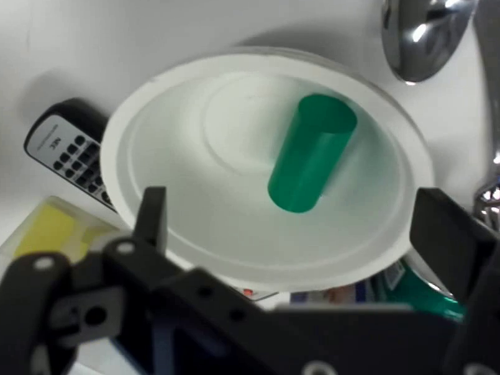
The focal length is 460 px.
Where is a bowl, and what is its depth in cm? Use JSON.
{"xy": [205, 207], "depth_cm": 28.0}
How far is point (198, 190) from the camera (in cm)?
28.0
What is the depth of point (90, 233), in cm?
33.7
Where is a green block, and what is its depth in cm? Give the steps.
Location: (311, 154)
Edge pixels: (283, 143), (337, 164)
Size in the image = sqrt((337 - 283)^2 + (164 - 143)^2) = 58 px
Physical size ≈ 3.0 cm
Distance from the camera = focal length * physical size / size in the image = 460 * 3.0 / 58 = 23.8 cm
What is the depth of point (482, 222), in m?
0.267
